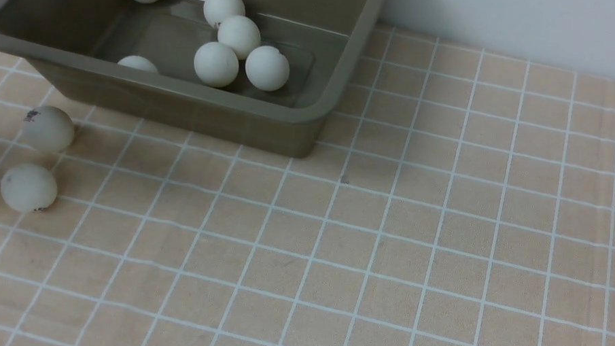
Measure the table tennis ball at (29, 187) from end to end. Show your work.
True size ≈ 3.8 cm
Endpoints: (29, 164), (29, 211)
Apparent size = 211 − 164 = 47 px
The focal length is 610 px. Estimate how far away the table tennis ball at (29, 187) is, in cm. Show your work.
Depth = focal length × true size ÷ apparent size = 610 × 3.8 ÷ 47 = 49.3 cm
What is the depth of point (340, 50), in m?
0.623
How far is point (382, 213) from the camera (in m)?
0.528
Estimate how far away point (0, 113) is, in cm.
56.2
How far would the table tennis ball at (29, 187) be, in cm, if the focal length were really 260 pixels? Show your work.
Depth = focal length × true size ÷ apparent size = 260 × 3.8 ÷ 47 = 21.0 cm
